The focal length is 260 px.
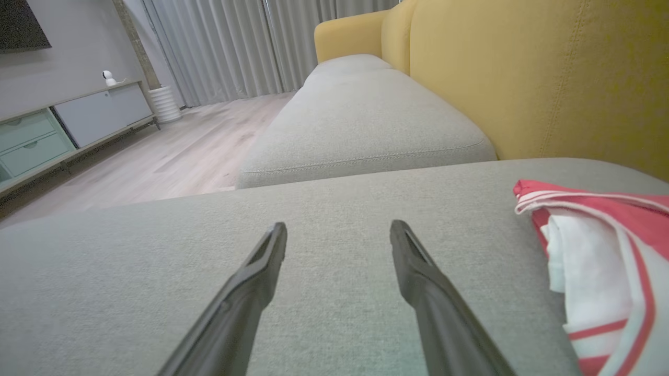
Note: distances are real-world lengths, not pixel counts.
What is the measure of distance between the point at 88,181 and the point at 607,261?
7.818 ft

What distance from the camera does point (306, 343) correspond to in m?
0.162

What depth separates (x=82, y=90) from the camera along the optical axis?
210.0 cm

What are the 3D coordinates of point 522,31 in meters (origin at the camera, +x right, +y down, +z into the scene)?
(0.323, -0.306, 0.426)

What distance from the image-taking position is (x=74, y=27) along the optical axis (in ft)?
6.734

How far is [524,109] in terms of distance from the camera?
17.74 inches

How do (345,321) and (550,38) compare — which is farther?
(550,38)

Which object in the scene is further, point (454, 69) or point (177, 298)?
point (454, 69)

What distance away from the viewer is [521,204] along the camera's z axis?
19.2 cm

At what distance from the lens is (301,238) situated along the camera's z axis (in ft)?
0.809

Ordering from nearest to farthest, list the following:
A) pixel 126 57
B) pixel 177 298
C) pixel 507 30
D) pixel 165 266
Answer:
1. pixel 177 298
2. pixel 165 266
3. pixel 507 30
4. pixel 126 57

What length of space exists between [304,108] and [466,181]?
0.603 meters

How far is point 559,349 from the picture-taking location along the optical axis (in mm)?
139

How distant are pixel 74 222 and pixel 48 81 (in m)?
2.526

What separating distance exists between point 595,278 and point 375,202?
0.187m

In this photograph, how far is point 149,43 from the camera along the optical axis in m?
2.947

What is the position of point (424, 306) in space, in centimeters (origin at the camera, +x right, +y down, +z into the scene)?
(2.6, 2.8, 7.5)

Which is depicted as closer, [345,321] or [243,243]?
[345,321]

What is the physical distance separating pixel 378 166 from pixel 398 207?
24.7 cm

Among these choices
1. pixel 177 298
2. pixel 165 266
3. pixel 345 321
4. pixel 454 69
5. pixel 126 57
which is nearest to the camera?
pixel 345 321

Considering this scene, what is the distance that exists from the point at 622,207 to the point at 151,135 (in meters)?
3.180

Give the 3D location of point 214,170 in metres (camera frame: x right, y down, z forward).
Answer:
(-0.694, -0.222, 1.478)

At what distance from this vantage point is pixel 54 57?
74.58 inches
